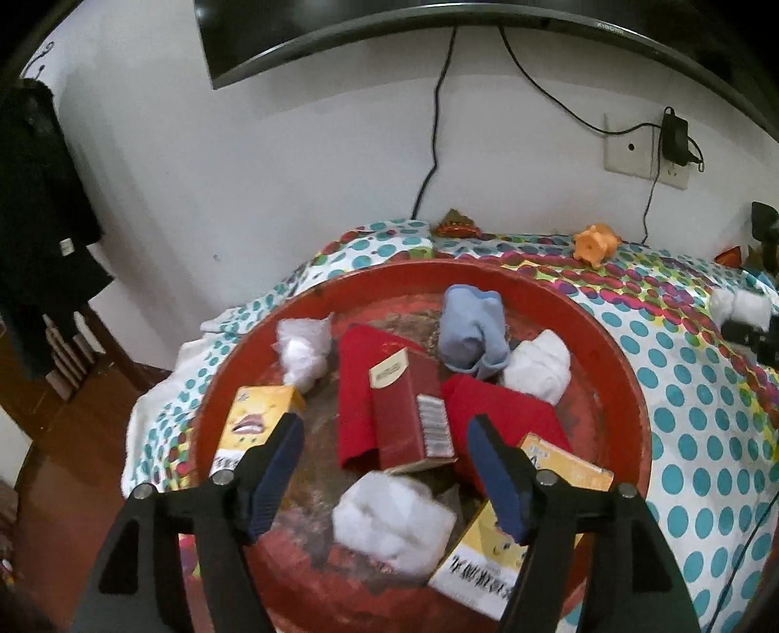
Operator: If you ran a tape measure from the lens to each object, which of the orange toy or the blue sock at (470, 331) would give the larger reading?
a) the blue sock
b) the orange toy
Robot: b
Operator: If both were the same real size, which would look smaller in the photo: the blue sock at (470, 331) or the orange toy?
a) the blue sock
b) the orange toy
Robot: b
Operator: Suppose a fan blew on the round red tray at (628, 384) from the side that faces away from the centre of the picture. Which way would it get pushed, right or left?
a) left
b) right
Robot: a
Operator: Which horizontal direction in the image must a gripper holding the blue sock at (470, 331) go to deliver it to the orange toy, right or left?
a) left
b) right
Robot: b
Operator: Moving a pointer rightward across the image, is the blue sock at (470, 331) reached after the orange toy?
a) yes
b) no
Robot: b
